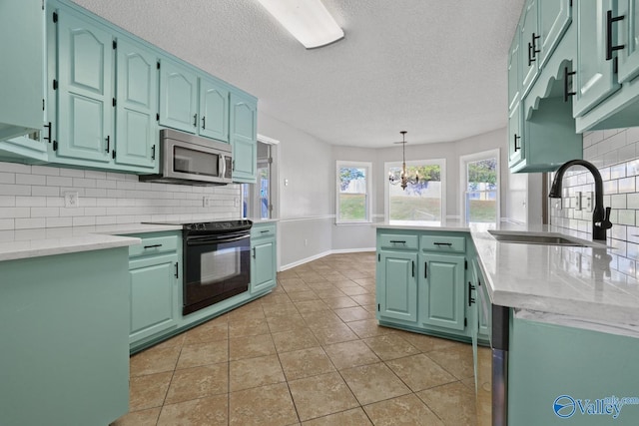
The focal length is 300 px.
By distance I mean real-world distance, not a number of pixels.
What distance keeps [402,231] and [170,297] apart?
6.47 feet

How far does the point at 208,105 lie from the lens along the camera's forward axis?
307cm

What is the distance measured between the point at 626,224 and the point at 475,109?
10.9 feet

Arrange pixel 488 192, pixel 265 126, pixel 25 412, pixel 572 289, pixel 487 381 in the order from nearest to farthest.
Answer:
pixel 572 289 < pixel 487 381 < pixel 25 412 < pixel 265 126 < pixel 488 192

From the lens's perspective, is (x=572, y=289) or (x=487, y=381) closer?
(x=572, y=289)

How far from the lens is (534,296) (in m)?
0.66

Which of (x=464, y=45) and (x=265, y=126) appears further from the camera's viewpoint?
(x=265, y=126)

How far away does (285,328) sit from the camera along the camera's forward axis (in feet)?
8.66

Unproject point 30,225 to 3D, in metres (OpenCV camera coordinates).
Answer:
(-2.00, 0.09, 2.07)

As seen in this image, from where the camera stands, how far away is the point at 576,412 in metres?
0.63

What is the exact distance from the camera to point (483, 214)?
570 centimetres

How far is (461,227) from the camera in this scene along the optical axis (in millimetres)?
2289

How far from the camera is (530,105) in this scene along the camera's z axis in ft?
5.65

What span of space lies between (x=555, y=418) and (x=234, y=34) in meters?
2.79

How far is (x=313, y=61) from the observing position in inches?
110

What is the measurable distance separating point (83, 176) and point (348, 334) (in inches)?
98.4

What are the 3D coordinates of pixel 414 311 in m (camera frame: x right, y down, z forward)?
(0.79, 0.82, 2.48)

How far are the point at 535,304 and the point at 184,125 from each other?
9.74 feet

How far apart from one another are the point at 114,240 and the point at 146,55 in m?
1.87

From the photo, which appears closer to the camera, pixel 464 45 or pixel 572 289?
pixel 572 289

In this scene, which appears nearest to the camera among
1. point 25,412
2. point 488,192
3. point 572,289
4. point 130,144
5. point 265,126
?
point 572,289

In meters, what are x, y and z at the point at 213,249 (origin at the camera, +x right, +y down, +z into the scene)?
(-0.97, 0.34, 2.74)

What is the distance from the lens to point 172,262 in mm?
2420
